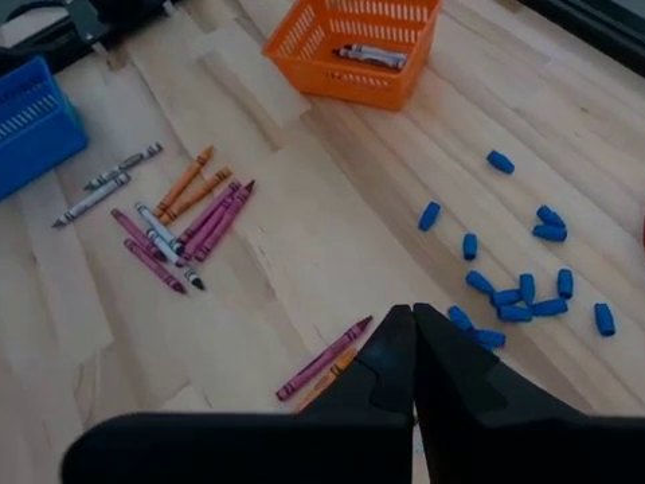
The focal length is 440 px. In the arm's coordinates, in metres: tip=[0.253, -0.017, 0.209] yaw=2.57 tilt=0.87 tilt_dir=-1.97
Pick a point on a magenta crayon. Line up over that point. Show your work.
Magenta crayon: pixel (132, 229)
Going straight down, the gripper lands at: (446, 420)
Error right in the picture: about -0.287 m
Error up in the picture: about 0.179 m
Picture right, in the arm's axes = (cos(yaw), sin(yaw)) = (cos(2.57), sin(2.57)) = (-0.841, 0.541)
Picture up, in the arm's axes = (-sin(yaw), cos(yaw)) = (-0.541, -0.841)
Move = error right * picture right + error up * picture up = -0.287 * (-0.841, 0.541) + 0.179 * (-0.541, -0.841) = (0.145, -0.306) m
Goal = tip + move = (0.253, -0.017) + (0.145, -0.306) = (0.398, -0.323) m
Distance to move = sqrt(0.145^2 + (-0.306)^2) = 0.339 m
Lined up before moving (within 0.02 m)? 0.339 >= 0.02, so no
